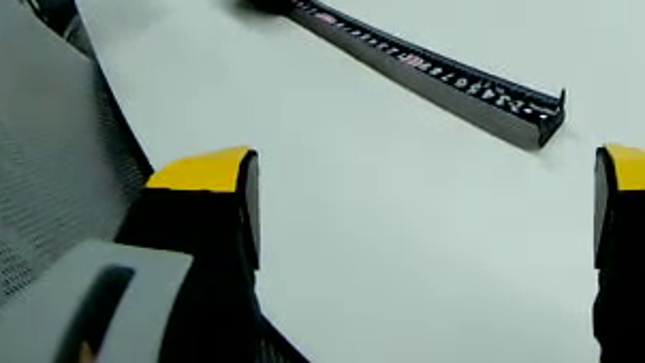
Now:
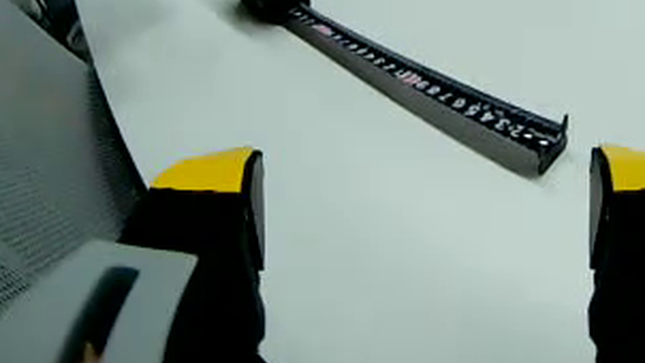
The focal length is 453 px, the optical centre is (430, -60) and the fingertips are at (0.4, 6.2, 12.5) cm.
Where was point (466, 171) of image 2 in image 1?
[468, 149]
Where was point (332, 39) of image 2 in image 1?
[335, 27]
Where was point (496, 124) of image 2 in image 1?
[497, 101]
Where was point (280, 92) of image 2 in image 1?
[284, 81]
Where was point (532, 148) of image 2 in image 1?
[532, 121]
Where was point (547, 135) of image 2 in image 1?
[546, 109]
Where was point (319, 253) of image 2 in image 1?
[322, 243]
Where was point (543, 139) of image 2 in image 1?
[542, 113]
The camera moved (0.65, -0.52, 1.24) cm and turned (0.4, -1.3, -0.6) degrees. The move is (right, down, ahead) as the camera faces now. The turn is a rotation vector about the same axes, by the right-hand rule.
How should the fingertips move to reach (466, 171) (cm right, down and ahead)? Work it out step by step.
In image 1: (468, 149)
Lens distortion: too large to triangulate
Depth ≈ 20.5 cm
Right of the camera ≈ 1.8 cm
Down from the camera ≈ 11.6 cm
From the fingertips = (right, down, depth) - fingertips = (1.8, 11.6, 20.5) - (0.4, 6.2, 12.5) = (1.4, 5.4, 8.0) cm
Is that point where the fingertips would close? no
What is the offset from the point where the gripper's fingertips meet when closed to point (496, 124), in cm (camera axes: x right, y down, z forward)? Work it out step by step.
In image 1: (497, 101)
Lens distortion: too large to triangulate
Depth ≈ 21.7 cm
Right of the camera ≈ 3.4 cm
Down from the camera ≈ 9.5 cm
From the fingertips = (right, down, depth) - fingertips = (3.4, 9.5, 21.7) - (0.4, 6.2, 12.5) = (3.0, 3.3, 9.2) cm
Is that point where the fingertips would close? no
